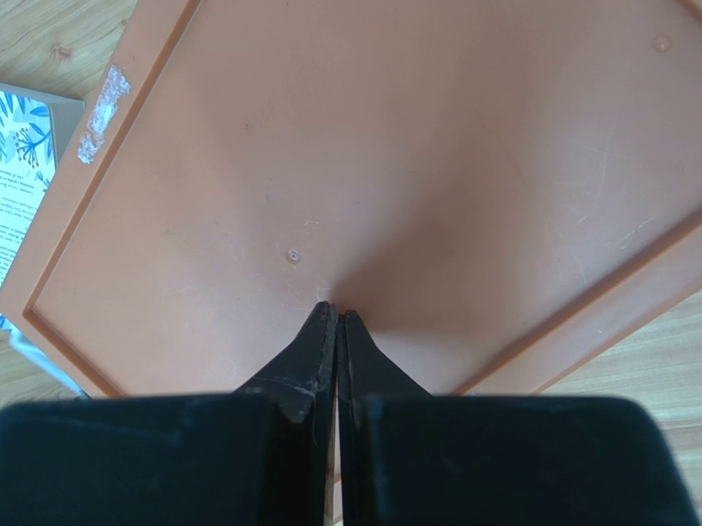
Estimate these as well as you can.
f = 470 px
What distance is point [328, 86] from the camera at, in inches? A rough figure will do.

5 inches

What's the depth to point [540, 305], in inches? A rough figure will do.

5 inches

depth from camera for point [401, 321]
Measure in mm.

146 millimeters

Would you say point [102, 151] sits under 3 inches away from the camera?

No

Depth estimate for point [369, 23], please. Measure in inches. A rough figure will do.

5 inches

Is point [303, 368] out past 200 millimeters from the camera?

No

